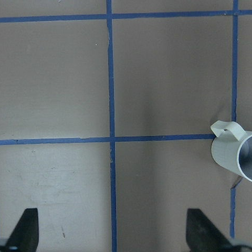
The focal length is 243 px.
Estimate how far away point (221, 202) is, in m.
0.49
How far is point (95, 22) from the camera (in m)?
0.47
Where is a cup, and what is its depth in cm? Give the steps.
Location: (237, 155)
Endpoints: (234, 122), (234, 173)
Apparent size = 173 − 122 = 51 px
Actual size ≈ 8.7 cm
Distance from the camera = focal length × actual size ÷ apparent size = 243 × 8.7 ÷ 51 = 41.5 cm
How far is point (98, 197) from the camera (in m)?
0.49
